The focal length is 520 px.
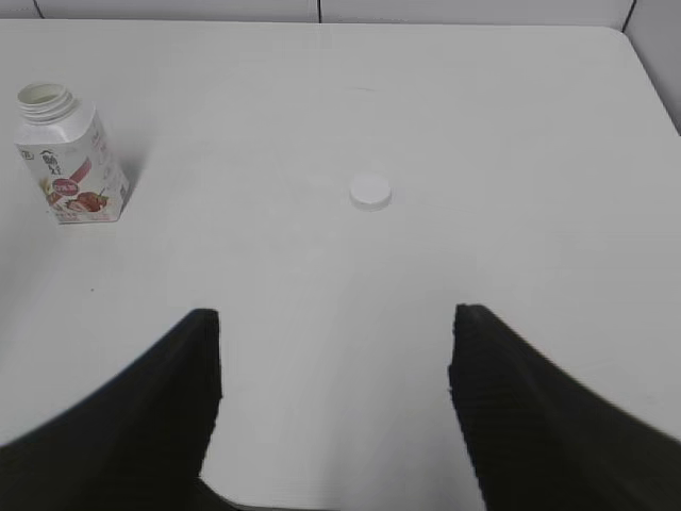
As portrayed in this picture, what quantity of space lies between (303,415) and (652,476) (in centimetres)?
32.1

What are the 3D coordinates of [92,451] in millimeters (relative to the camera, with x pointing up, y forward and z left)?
(-28, 68, 32)

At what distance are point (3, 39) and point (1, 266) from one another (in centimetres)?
39.4

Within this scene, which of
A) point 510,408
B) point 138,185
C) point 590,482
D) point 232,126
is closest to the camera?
point 590,482

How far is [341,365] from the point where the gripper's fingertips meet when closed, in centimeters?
27.1

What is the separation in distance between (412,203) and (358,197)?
2.00 inches

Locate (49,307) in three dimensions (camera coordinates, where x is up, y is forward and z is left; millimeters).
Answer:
(-57, 419, 234)

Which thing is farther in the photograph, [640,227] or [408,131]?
[408,131]

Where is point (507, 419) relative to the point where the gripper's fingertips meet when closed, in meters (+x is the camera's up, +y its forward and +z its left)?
(-0.006, -0.032, -0.029)

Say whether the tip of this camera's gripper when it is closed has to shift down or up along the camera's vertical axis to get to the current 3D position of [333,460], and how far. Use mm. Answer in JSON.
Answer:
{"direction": "down", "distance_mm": 121}

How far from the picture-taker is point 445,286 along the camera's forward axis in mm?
425

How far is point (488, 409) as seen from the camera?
9.8 cm

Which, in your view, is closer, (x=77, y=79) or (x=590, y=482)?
(x=590, y=482)

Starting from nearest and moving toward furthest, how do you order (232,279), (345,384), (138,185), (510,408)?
(510,408), (345,384), (232,279), (138,185)

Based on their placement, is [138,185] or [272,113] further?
[272,113]

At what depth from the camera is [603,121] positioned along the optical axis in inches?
21.77

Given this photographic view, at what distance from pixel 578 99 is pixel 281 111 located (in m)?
0.33

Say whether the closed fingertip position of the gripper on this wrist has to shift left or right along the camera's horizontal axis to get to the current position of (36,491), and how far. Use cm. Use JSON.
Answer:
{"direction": "left", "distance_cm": 3.3}

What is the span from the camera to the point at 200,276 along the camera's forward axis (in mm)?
437

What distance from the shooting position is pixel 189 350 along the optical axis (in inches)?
3.84

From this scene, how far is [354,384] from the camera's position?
1.226 feet

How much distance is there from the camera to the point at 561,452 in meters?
0.07

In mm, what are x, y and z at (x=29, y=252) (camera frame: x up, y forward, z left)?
(-15, 455, 271)

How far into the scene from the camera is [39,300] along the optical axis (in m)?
0.42

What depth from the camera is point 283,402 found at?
366 millimetres

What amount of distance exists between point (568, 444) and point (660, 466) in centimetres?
1.0

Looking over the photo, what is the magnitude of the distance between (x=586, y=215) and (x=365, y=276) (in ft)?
0.69
